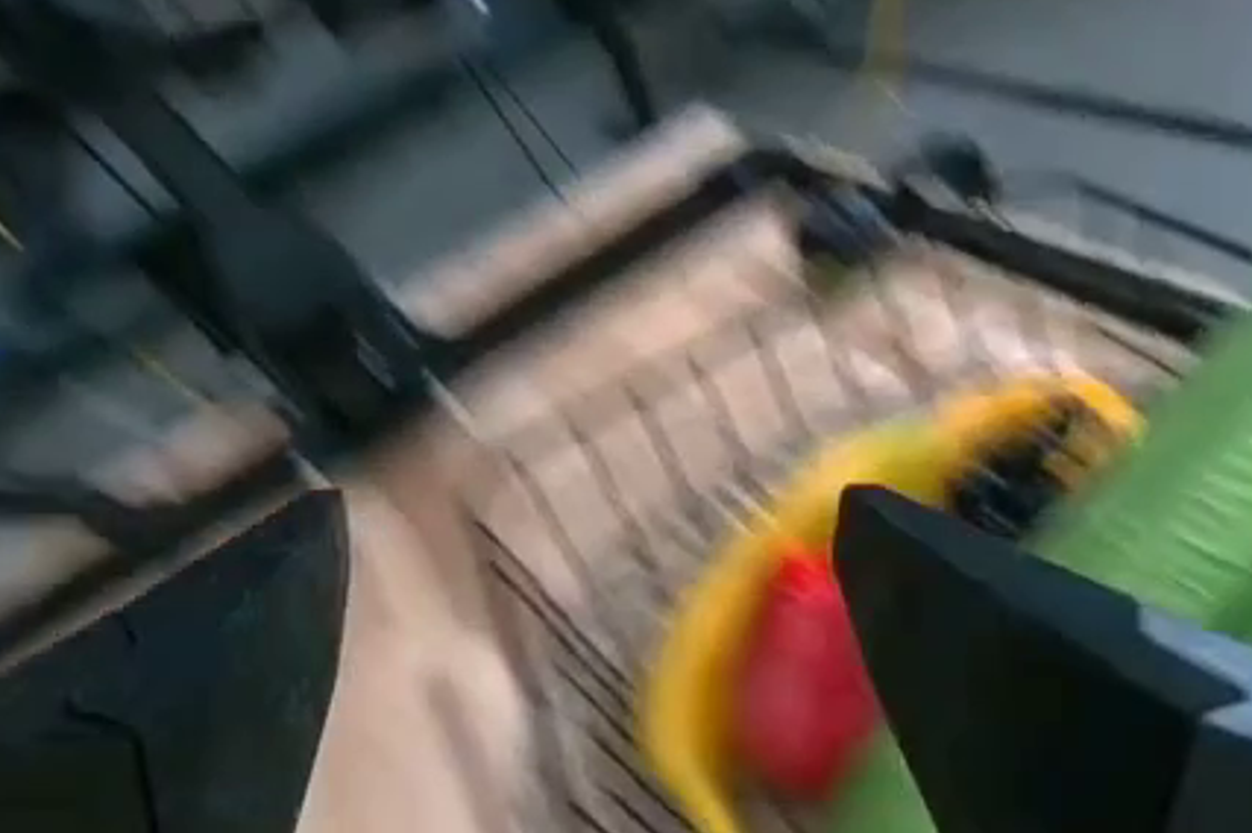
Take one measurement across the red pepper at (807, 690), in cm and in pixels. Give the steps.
True span: about 8.3 cm
Opposite edges: (807, 552), (807, 796)
Span in pixels = 796 - 552 = 244 px
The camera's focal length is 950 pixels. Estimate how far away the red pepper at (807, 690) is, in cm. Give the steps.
Distance = focal length * true span / span in pixels = 950 * 8.3 / 244 = 32.3 cm
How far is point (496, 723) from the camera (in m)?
0.459
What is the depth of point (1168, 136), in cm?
196.1
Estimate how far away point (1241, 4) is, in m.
2.228
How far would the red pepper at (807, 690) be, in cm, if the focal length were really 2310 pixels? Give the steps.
Distance = focal length * true span / span in pixels = 2310 * 8.3 / 244 = 78.6 cm
